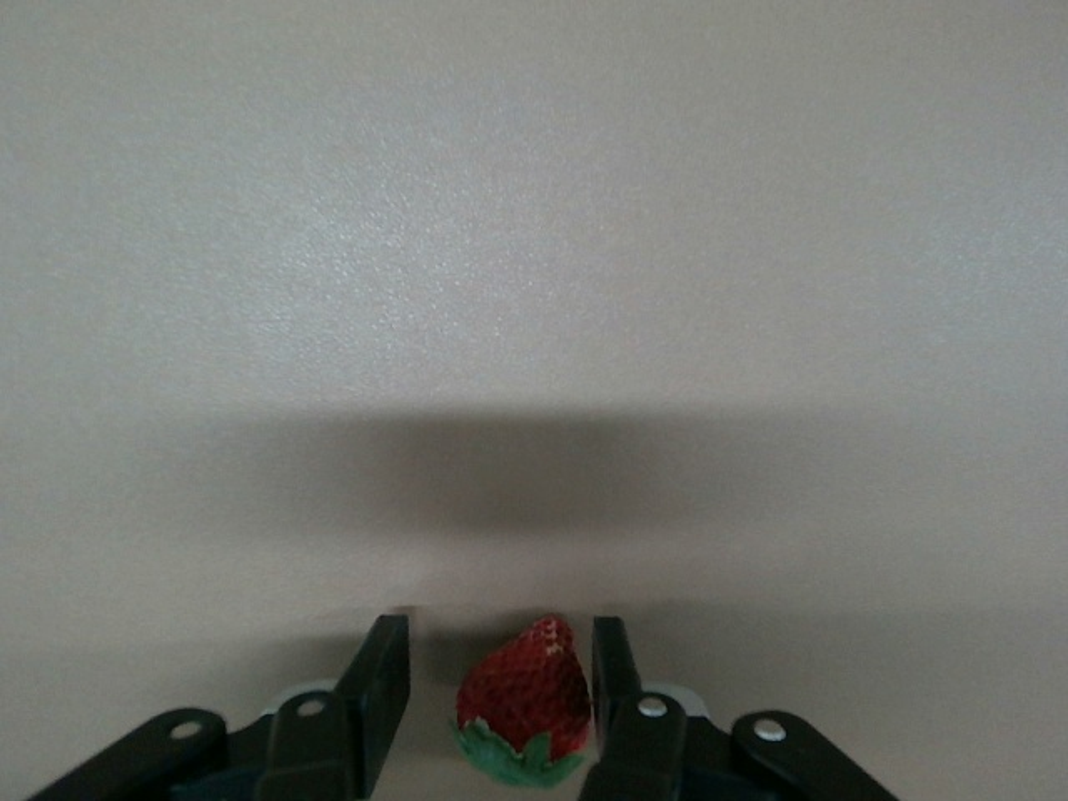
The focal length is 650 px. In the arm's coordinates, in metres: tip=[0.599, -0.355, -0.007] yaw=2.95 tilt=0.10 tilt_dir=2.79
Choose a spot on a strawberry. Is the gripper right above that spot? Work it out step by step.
Strawberry: pixel (521, 730)
Going straight down, the gripper lands at: (498, 652)
Offset right in the image ~ 0.004 m
Offset up in the image ~ -0.004 m
Image right, in the arm's axes = (cos(yaw), sin(yaw)) = (cos(2.95), sin(2.95)) = (-0.982, 0.190)
Image up, in the arm's axes = (-sin(yaw), cos(yaw)) = (-0.190, -0.982)
Move = offset right * image right + offset up * image up = 0.004 * (-0.982, 0.190) + (-0.004) * (-0.190, -0.982) = (-0.003, 0.005) m
New position = tip + move = (0.599, -0.355) + (-0.003, 0.005) = (0.596, -0.350) m
Distance to move = sqrt((-0.003)**2 + 0.005**2) = 0.006 m
Lined up (within 0.02 m)? 0.006 < 0.02, so yes
